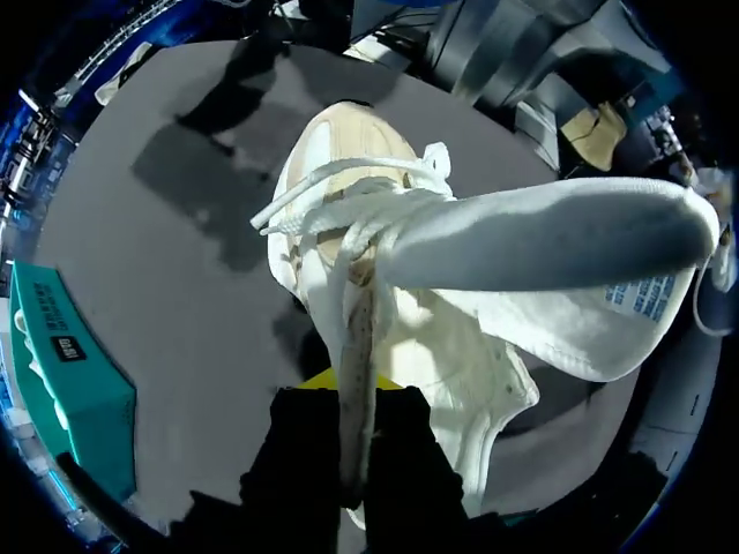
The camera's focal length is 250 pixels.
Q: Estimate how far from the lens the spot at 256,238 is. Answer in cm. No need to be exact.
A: The depth is 24 cm.
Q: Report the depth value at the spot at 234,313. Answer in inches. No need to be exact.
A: 9 in or so.
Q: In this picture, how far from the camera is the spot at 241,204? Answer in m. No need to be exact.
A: Approximately 0.24 m.
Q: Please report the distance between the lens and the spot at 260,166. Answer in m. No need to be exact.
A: Somewhere near 0.25 m.
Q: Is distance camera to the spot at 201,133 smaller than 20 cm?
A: No
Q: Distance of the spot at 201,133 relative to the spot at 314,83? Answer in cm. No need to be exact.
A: The distance is about 18 cm.
